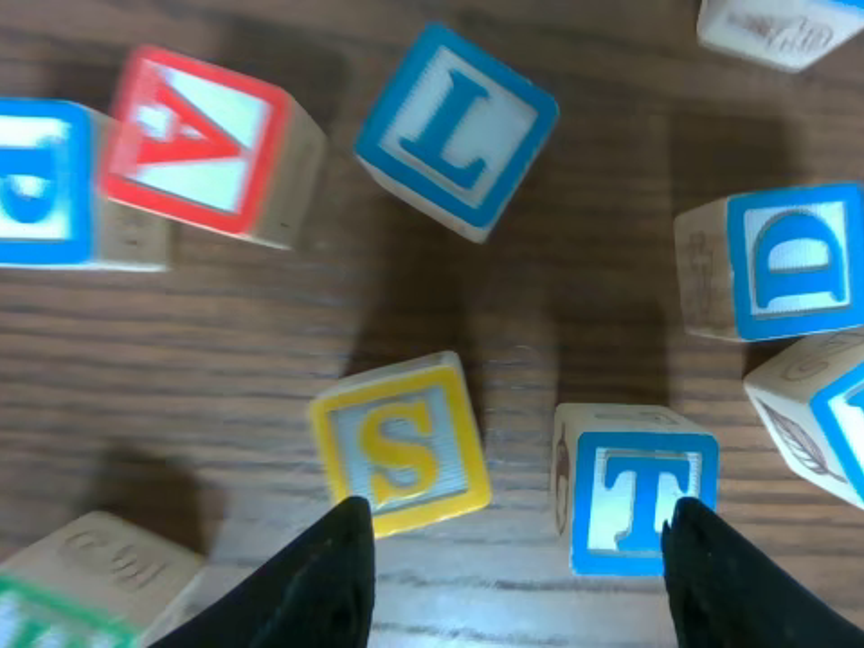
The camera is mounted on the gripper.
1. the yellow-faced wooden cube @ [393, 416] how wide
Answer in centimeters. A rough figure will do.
about 3cm
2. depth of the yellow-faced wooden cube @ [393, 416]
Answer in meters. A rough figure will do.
about 0.12m
